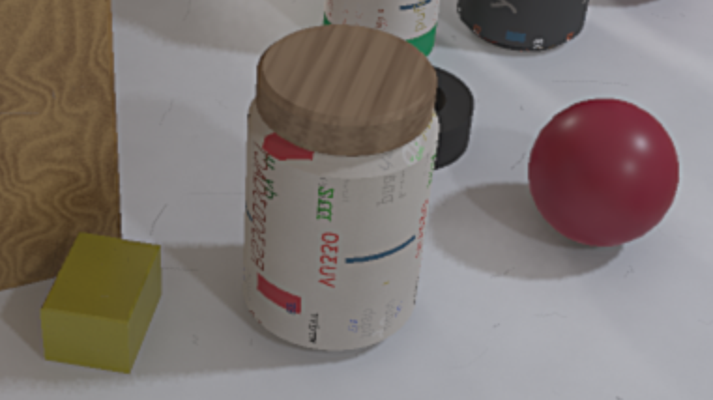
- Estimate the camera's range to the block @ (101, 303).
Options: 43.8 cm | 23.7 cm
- 43.8 cm
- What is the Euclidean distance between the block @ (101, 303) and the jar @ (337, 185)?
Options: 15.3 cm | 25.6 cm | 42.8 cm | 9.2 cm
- 9.2 cm
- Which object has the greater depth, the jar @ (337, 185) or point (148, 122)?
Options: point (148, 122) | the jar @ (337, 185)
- point (148, 122)
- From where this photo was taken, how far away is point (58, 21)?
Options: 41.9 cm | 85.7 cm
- 41.9 cm
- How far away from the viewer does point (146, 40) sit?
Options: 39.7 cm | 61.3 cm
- 61.3 cm
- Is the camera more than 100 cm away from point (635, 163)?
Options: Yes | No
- No
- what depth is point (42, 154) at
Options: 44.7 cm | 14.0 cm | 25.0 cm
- 44.7 cm
